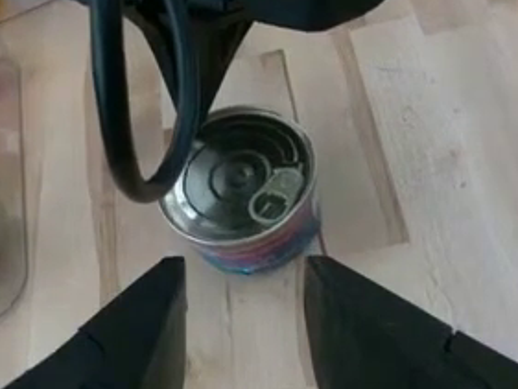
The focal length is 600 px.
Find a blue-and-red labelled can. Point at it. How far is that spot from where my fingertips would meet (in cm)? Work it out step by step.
Where the fingertips would meet: pixel (248, 278), depth ≈ 11.0 cm
Blue-and-red labelled can: pixel (238, 205), depth ≈ 29.7 cm
Ahead = object depth - fingertip depth = 29.7 - 11.0 = 18.7 cm
Right of the fingertips ≈ 1.2 cm
Down from the fingertips ≈ -0.3 cm
Distance = √(ahead² + right² + down²) = √(18.7² + 1.2² + (-0.3)²) = 18.7 cm
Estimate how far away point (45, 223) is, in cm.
38.6
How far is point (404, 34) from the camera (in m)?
0.38
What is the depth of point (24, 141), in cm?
43.0
